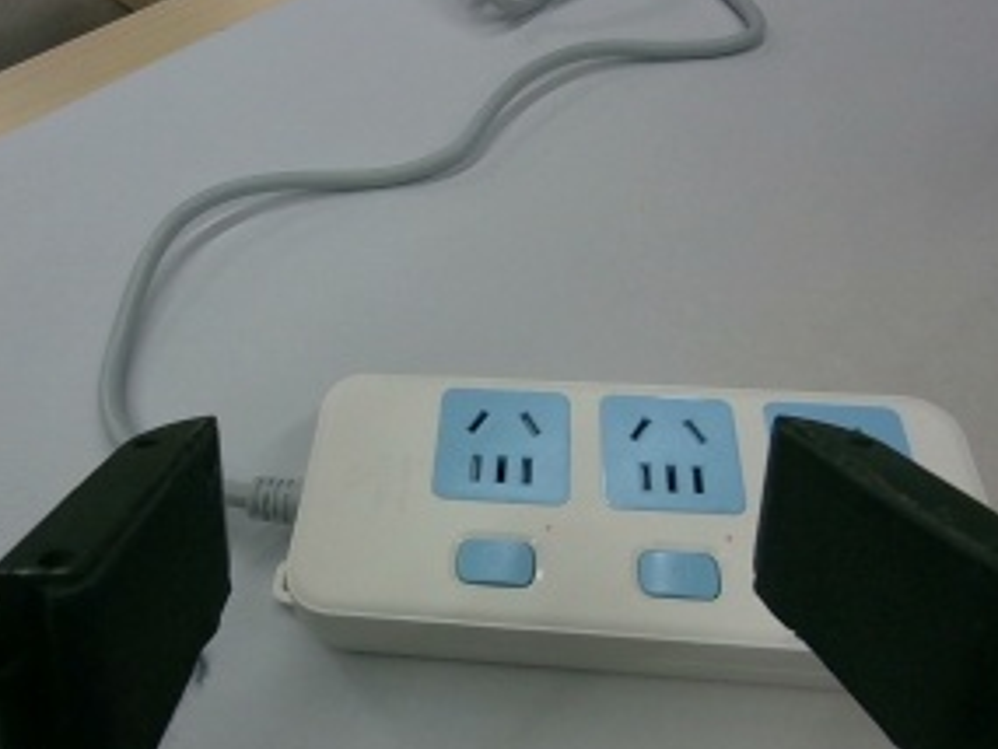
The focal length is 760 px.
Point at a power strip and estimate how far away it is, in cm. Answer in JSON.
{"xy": [530, 523], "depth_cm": 18.7}
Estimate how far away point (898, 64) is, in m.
0.338
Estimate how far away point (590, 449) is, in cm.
19.8
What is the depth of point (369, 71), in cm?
35.8
